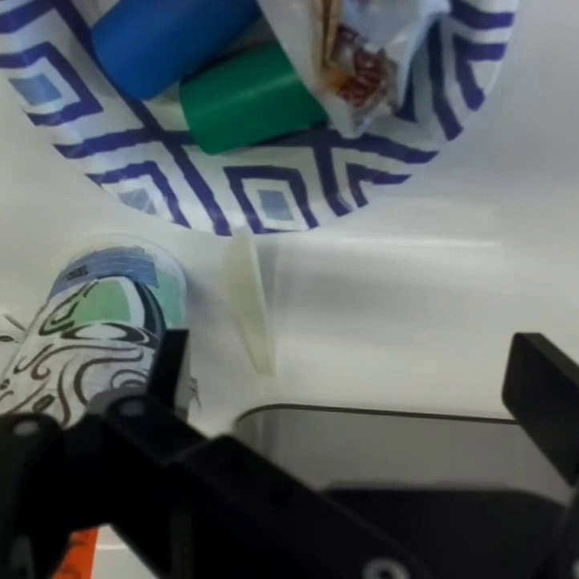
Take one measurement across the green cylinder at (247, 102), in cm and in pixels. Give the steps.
True span: about 2.9 cm
Edges: (227, 60), (266, 141)
Apparent span = sqrt((266 - 227)^2 + (141 - 60)^2) = 90 px
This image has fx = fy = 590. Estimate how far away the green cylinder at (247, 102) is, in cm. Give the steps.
Depth = focal length * true span / apparent span = 590 * 2.9 / 90 = 19.0 cm
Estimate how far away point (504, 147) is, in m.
0.224
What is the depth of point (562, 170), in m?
0.230
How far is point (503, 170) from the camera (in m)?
0.232
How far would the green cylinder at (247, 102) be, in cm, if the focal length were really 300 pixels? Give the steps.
Depth = focal length * true span / apparent span = 300 * 2.9 / 90 = 9.7 cm
